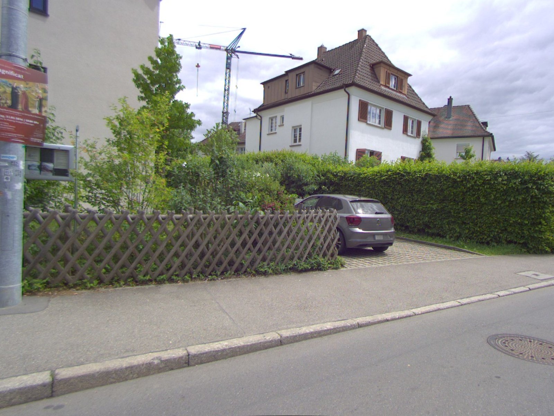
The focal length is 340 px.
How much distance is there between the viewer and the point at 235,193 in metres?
6.56

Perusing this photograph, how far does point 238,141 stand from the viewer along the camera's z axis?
47.8 m

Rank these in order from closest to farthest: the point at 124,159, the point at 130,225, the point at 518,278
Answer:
1. the point at 130,225
2. the point at 124,159
3. the point at 518,278

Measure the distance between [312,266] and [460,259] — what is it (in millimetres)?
4090

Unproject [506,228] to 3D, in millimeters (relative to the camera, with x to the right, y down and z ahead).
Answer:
(7282, 638, 10512)

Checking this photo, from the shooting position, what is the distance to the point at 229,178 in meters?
6.74

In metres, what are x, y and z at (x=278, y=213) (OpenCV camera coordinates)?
(0.04, 0.10, 7.03)

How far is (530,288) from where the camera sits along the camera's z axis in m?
6.17

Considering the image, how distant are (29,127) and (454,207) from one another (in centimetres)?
1148

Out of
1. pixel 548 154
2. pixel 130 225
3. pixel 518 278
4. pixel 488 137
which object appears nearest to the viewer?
pixel 130 225

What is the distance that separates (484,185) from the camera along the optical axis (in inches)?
419

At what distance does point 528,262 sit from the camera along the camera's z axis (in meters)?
8.42

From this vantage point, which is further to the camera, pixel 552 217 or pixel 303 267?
pixel 552 217

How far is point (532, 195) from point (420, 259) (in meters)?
5.02

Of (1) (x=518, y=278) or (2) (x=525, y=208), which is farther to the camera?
(2) (x=525, y=208)

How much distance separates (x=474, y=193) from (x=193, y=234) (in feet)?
31.2

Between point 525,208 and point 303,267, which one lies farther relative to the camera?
point 525,208

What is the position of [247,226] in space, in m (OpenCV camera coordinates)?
(-0.50, 0.30, 5.86)

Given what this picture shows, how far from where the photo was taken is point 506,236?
10724 millimetres

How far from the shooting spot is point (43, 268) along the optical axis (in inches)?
179

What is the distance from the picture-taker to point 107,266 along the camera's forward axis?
4.89 metres

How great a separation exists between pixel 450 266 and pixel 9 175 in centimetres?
785

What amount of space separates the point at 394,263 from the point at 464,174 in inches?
221
